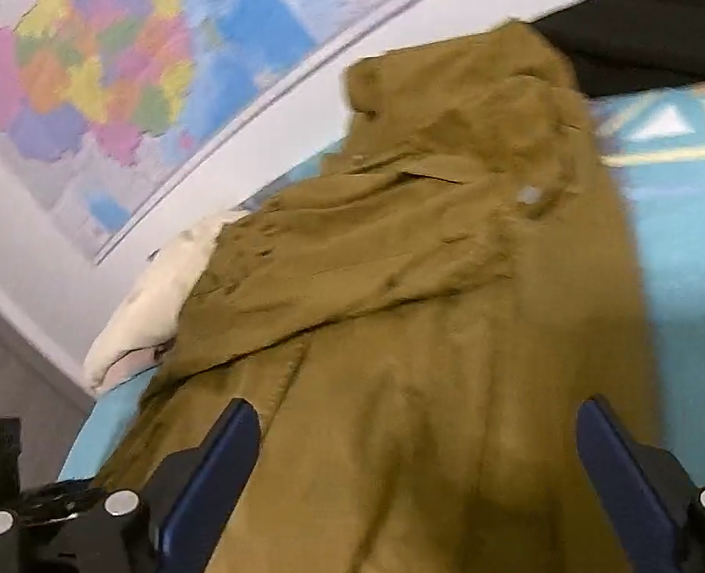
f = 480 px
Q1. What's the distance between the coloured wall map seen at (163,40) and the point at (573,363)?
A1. 64.3 cm

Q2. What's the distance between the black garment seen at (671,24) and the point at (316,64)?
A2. 38.9 cm

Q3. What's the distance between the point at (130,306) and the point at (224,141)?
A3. 26.9 cm

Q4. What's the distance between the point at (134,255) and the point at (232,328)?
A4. 61.2 cm

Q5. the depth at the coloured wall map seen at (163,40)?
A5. 56.5 cm

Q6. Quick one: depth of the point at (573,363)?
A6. 17.8 cm

